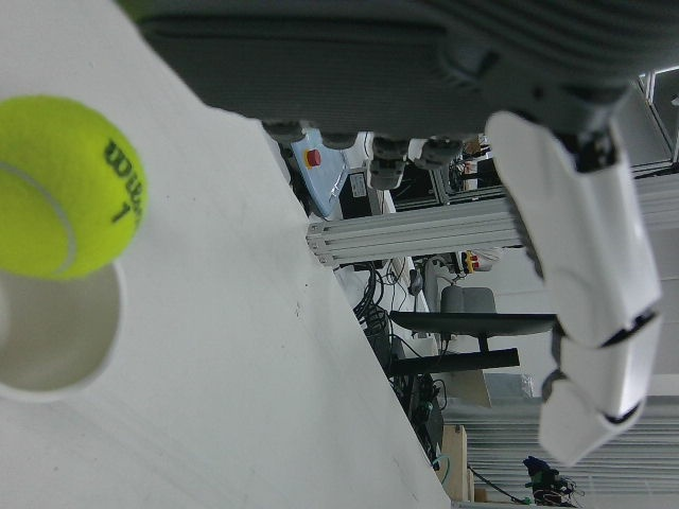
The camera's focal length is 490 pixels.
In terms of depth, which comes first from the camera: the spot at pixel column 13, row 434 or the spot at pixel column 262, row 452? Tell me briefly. the spot at pixel column 13, row 434
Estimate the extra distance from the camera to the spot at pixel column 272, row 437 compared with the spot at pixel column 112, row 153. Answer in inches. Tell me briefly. That's about 13.0in.
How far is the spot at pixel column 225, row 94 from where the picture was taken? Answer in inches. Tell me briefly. 3.5in from the camera.
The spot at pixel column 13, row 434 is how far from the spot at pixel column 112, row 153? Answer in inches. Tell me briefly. approx 7.5in
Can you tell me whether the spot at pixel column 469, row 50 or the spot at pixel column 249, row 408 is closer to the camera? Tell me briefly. The spot at pixel column 469, row 50.
